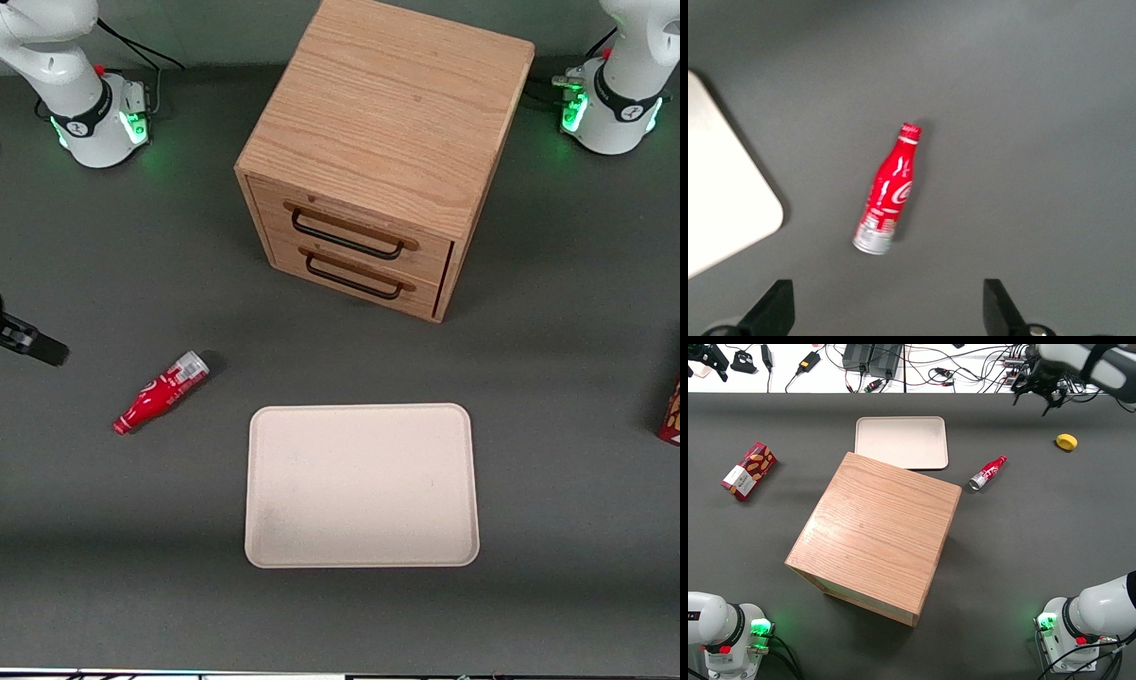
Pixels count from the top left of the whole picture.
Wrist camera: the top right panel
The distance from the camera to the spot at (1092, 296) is 50.6 cm.
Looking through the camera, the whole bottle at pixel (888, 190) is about 41.8 cm away.
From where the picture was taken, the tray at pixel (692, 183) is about 47.5 cm away.
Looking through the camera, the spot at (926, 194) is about 47.8 cm away.
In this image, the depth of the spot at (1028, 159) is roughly 46.8 cm.
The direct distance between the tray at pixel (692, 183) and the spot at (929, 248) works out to 37.1 cm.
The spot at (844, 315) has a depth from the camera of 51.1 cm.
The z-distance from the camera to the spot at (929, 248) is 49.2 cm.
